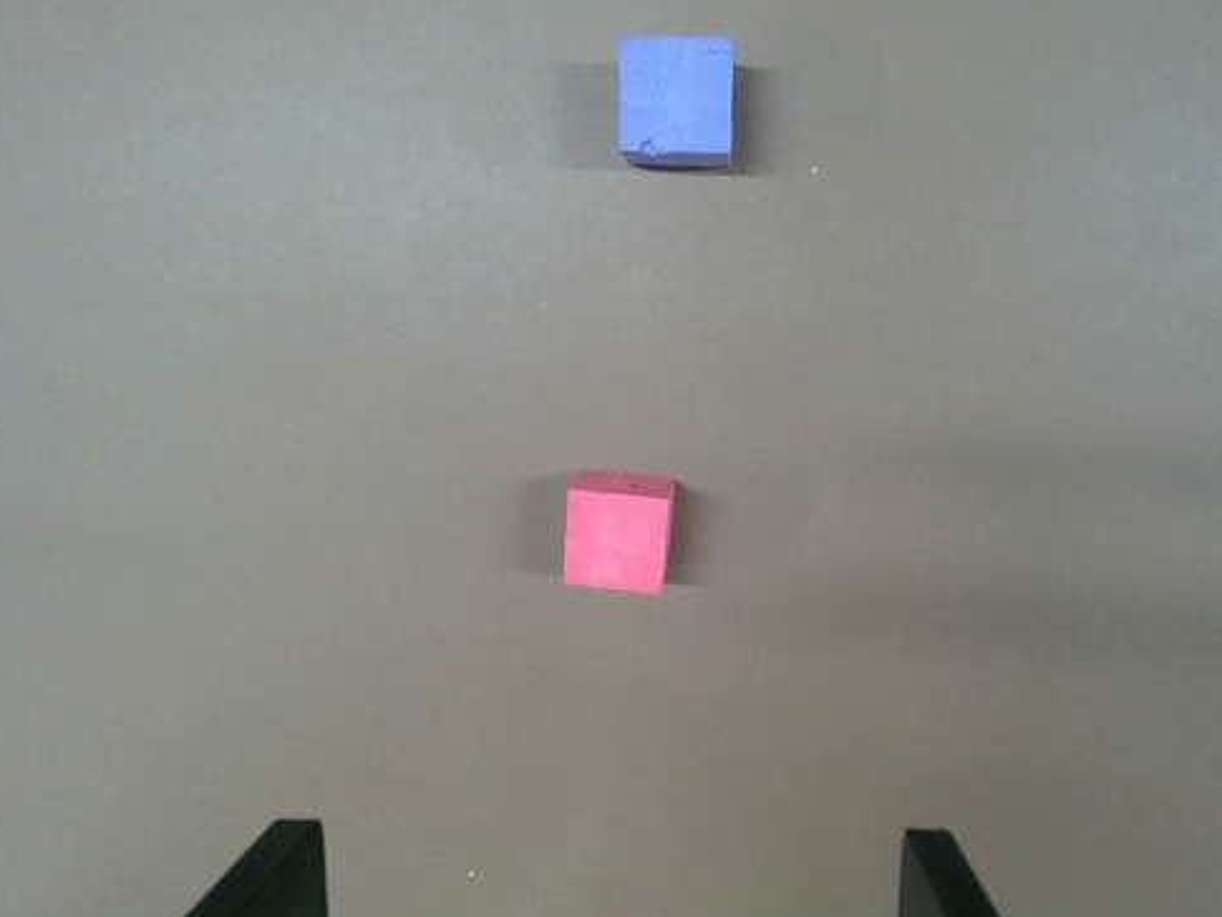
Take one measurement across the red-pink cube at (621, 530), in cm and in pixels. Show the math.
True size: about 6.0 cm
Opposite edges: (567, 525), (667, 536)
Size in pixels = sqrt((667 - 567)^2 + (536 - 525)^2) = 101 px
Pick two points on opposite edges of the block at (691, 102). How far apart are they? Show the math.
True size: about 6.0 cm
Opposite edges: (621, 102), (731, 102)
Size in pixels = 731 - 621 = 110 px
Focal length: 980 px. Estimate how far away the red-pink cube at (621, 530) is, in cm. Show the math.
Distance from the camera = focal length * true size / size in pixels = 980 * 6.0 / 101 = 58.2 cm
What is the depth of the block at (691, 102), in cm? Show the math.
Distance from the camera = focal length * true size / size in pixels = 980 * 6.0 / 110 = 53.5 cm
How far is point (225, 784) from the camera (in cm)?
69.3
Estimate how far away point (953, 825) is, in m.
0.674
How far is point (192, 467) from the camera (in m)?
0.641
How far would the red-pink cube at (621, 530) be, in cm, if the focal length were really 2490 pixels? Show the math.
Distance from the camera = focal length * true size / size in pixels = 2490 * 6.0 / 101 = 147.9 cm
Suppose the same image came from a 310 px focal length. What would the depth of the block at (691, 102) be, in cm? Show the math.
Distance from the camera = focal length * true size / size in pixels = 310 * 6.0 / 110 = 16.9 cm
